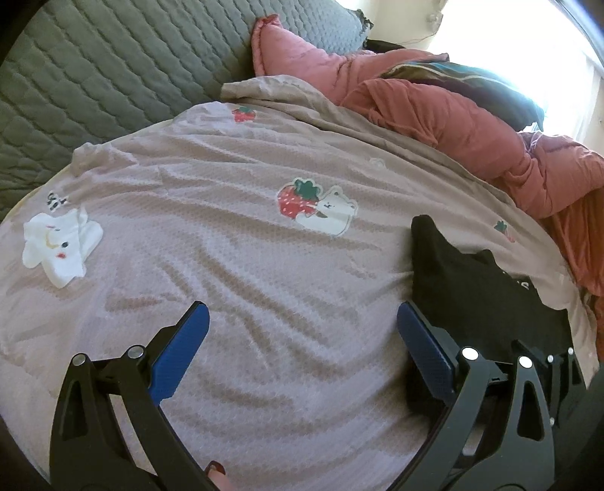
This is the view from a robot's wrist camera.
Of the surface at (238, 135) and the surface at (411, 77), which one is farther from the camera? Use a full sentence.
Depth comparison of the surface at (411, 77) and the surface at (238, 135): the farther is the surface at (411, 77).
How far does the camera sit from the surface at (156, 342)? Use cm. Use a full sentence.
In camera coordinates, the surface at (156, 342) has a depth of 7.0 centimeters.
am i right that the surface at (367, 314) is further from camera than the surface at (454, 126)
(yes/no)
no
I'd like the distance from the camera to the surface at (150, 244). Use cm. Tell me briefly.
The surface at (150, 244) is at a depth of 17.7 centimeters.
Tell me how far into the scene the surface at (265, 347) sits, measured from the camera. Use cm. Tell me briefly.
The depth at the surface at (265, 347) is 14.1 centimeters.
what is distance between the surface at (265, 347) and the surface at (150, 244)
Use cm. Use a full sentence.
In the real scene, the surface at (265, 347) and the surface at (150, 244) are separated by 13.6 centimeters, point to point.
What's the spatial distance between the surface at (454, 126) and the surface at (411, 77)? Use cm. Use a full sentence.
The actual distance between the surface at (454, 126) and the surface at (411, 77) is close to 17.1 centimeters.
